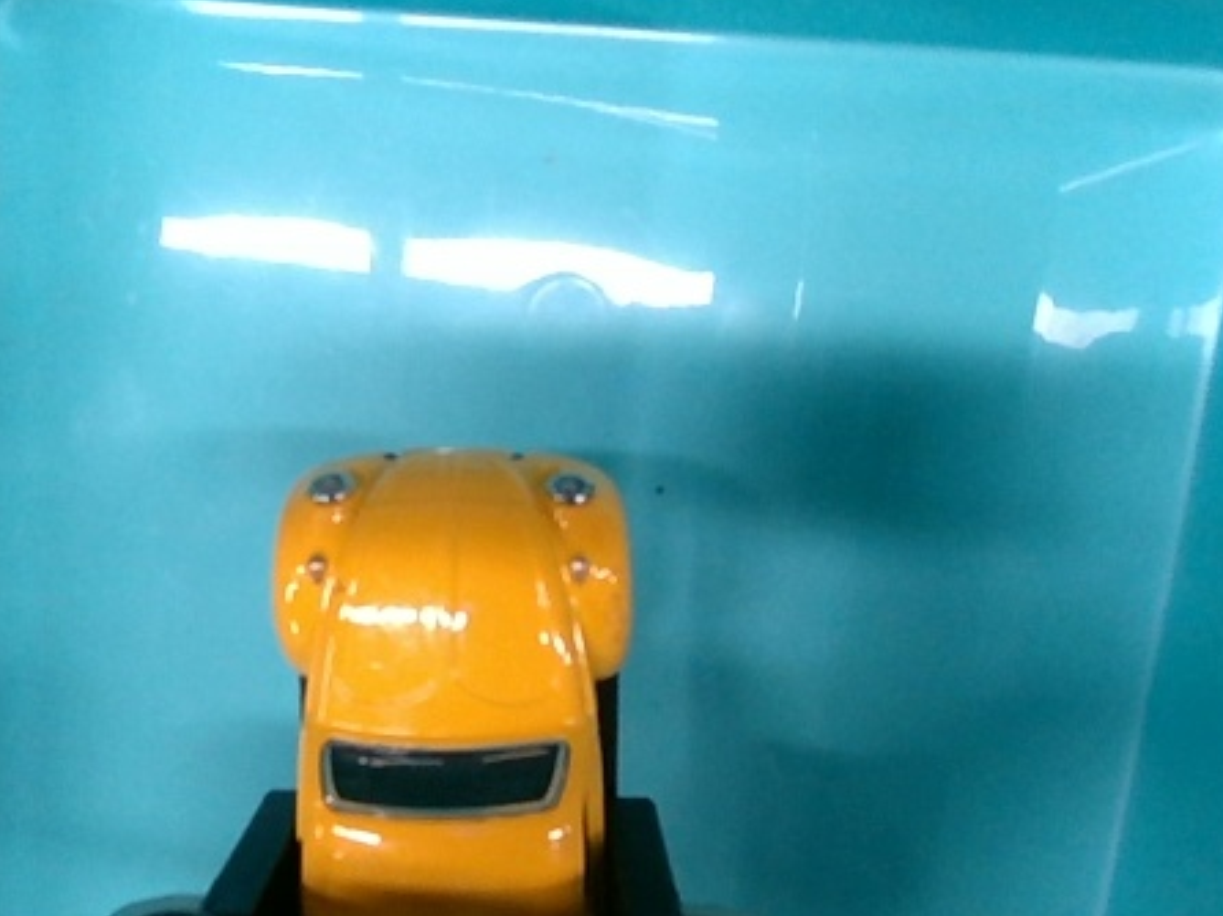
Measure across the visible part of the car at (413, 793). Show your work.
Actual size: about 3.7 cm
Edge pixels: (297, 793), (610, 793)
Apparent size = 610 - 297 = 313 px
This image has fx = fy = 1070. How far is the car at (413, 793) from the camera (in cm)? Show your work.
Distance = focal length * actual size / apparent size = 1070 * 3.7 / 313 = 12.6 cm
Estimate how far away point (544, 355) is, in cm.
19.0
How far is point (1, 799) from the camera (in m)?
0.213
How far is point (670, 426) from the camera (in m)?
0.190
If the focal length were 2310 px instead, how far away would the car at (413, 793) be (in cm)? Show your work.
Distance = focal length * actual size / apparent size = 2310 * 3.7 / 313 = 27.3 cm
